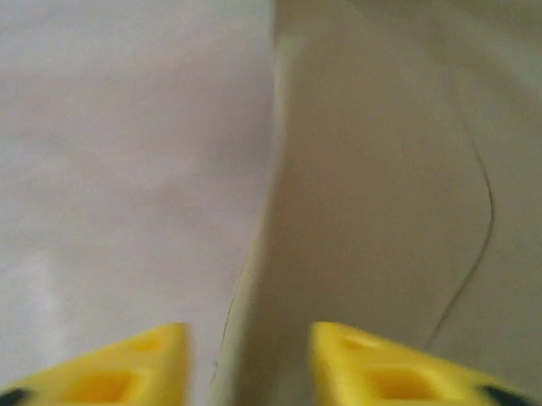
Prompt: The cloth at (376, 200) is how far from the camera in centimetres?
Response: around 28 centimetres

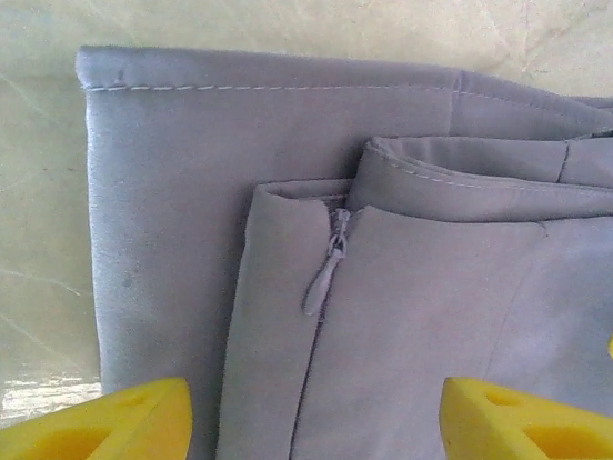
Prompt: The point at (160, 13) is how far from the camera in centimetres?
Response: around 10 centimetres

